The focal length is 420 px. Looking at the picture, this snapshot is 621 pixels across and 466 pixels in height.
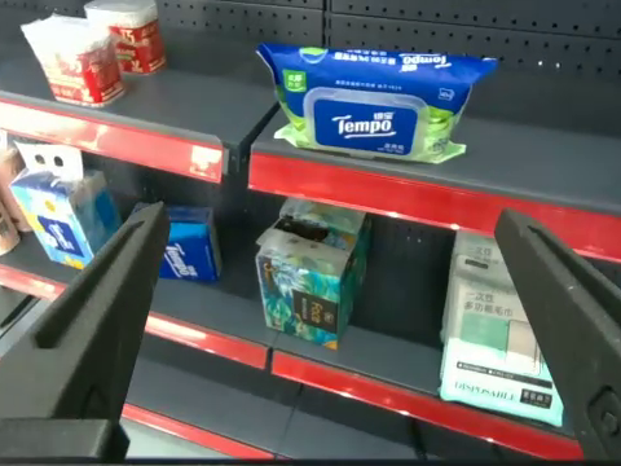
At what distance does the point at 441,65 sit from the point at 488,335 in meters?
0.429

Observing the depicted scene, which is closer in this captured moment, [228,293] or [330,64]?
[330,64]

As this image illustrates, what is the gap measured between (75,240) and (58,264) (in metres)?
0.120

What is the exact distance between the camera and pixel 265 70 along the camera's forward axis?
57.0cm

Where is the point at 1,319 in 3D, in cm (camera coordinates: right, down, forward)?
(-95.1, 26.6, 128.6)

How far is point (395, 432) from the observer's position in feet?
2.926

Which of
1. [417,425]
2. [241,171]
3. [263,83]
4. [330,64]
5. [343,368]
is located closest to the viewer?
[330,64]

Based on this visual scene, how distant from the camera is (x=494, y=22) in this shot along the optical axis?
1.793 feet

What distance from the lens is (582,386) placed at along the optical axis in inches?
3.47

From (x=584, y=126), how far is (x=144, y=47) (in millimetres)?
523

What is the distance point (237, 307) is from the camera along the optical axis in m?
0.730

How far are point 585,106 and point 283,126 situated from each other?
355 mm

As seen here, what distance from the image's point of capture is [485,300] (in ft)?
2.124

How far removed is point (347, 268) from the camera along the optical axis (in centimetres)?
59.4

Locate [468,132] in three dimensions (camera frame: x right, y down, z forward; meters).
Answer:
(0.171, -0.107, 0.460)

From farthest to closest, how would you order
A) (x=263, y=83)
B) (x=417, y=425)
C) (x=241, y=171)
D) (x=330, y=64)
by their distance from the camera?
(x=417, y=425) → (x=263, y=83) → (x=241, y=171) → (x=330, y=64)

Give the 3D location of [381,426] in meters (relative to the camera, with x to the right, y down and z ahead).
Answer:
(0.152, 0.414, 0.900)

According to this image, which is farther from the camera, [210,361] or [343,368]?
[210,361]

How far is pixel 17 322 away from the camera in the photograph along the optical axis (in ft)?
3.586

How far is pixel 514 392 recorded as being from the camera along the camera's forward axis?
23.67 inches

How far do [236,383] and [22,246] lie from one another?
1.755 feet

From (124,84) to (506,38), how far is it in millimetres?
488

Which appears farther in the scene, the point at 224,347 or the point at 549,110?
the point at 224,347
